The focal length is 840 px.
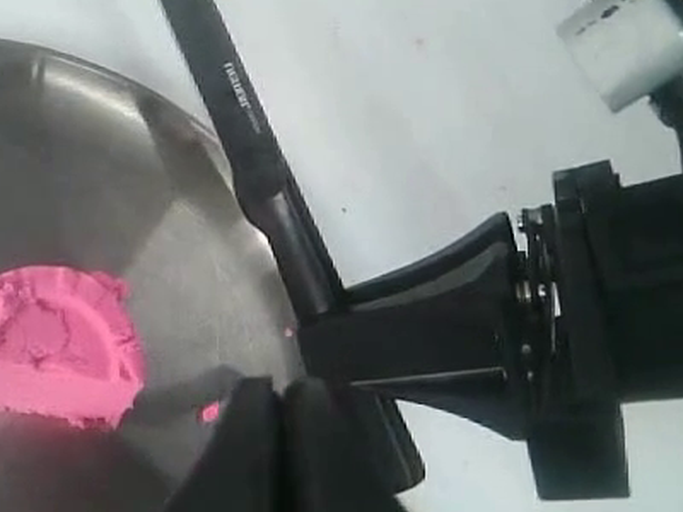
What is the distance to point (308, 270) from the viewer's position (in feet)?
0.834

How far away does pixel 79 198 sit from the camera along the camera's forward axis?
0.315m

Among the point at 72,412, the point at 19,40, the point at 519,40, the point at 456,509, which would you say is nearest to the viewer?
the point at 72,412

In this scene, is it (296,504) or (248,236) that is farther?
(248,236)

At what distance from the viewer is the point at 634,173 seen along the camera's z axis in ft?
2.023

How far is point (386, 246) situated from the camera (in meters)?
0.419

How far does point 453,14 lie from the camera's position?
0.555m

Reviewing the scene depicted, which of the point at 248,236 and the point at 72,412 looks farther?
the point at 248,236

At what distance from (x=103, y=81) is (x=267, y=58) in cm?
11.2

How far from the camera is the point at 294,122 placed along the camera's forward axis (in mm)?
414

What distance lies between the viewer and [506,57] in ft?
1.886

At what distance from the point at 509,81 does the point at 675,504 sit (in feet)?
0.891

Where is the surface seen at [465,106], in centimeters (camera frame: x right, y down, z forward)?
(7.5, -9.1, 51.7)

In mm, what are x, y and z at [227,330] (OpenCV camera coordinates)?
(-45, 30, 334)

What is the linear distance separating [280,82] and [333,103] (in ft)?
0.110

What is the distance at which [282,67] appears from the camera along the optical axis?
1.397ft

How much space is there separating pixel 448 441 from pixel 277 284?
0.358 ft

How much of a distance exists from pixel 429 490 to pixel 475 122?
237 millimetres

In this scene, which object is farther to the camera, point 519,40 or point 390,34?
point 519,40

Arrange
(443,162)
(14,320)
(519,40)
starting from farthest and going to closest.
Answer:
1. (519,40)
2. (443,162)
3. (14,320)

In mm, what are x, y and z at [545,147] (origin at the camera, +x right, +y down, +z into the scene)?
(132, -71, 557)

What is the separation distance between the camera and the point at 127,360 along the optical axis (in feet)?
0.884

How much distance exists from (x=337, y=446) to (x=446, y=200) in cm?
37.6
